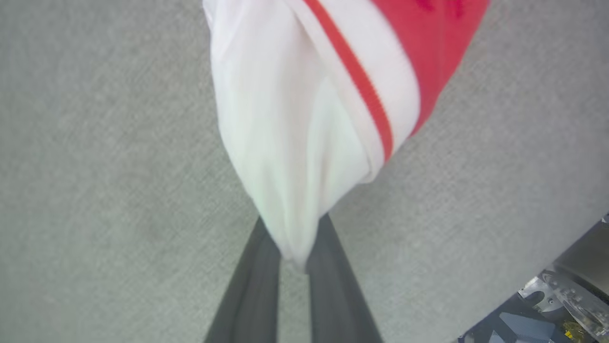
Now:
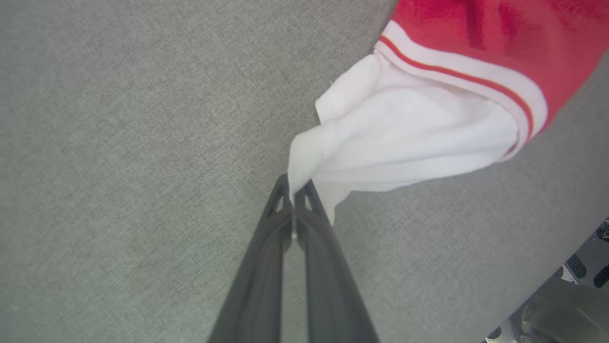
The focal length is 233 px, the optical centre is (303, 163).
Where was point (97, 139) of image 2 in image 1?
[87, 121]
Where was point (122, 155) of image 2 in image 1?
[119, 136]
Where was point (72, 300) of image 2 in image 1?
[103, 289]
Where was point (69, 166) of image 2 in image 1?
[65, 154]
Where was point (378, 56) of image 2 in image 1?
out of view
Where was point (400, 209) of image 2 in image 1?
[442, 169]
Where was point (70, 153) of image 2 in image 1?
[63, 140]
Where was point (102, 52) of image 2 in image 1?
[69, 14]
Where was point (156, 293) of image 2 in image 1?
[185, 276]
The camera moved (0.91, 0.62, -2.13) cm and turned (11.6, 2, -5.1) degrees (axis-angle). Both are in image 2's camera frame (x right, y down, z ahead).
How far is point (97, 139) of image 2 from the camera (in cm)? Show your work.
Same point in image 1: (87, 121)
Lens distortion: too large to triangulate
Depth: about 14.9 cm
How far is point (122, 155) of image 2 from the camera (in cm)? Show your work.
Same point in image 1: (119, 136)
Lens distortion: small
Without the rotation = (119, 136) rotated by (-11.6, -2, 5.1) degrees = (109, 166)
Shift in x = 109 - 122 = -13 px
Pixels from centre = 109 - 303 = -194 px
Depth = (focal length * move right - pixels from centre * move ahead) / shift = (233 * 0.91 - (-194) * (-2.13)) / (-13) = (212.03 - 413.22) / (-13) = -201.19 / (-13) = 15.5 cm
